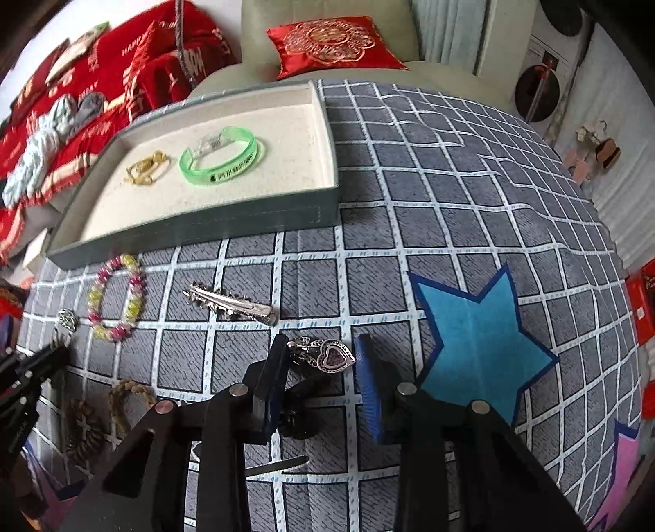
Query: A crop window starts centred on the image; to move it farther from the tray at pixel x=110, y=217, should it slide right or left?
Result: Right
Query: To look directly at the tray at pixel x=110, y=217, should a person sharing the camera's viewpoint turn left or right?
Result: Left
